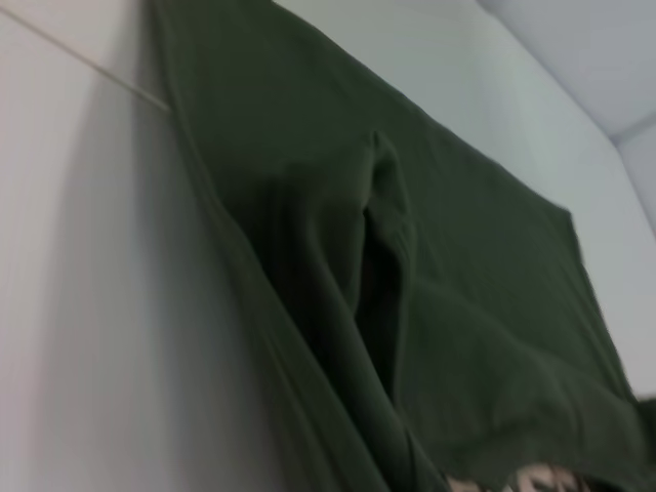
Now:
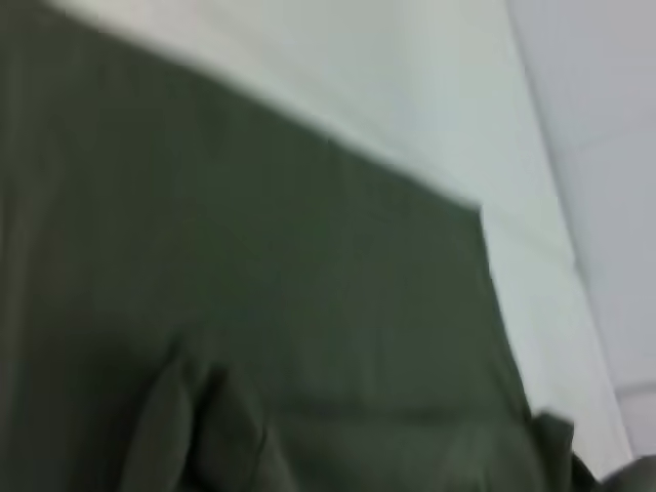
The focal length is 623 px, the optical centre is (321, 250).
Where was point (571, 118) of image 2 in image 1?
out of view
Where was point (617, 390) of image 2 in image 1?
out of view
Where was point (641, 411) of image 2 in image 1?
out of view
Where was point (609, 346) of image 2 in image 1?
out of view
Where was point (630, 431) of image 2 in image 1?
out of view
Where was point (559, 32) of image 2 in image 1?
out of view
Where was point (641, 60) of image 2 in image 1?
out of view
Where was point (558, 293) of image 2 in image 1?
out of view
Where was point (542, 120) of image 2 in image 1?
out of view
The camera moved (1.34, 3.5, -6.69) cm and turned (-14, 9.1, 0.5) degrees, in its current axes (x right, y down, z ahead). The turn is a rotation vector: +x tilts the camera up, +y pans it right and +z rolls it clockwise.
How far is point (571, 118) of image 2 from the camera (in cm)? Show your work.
Match in image 1: out of view, so can't triangulate
Depth by eye ≈ 103.3 cm
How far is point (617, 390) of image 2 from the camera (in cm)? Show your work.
Match in image 1: out of view, so can't triangulate
Depth by eye ≈ 90.9 cm
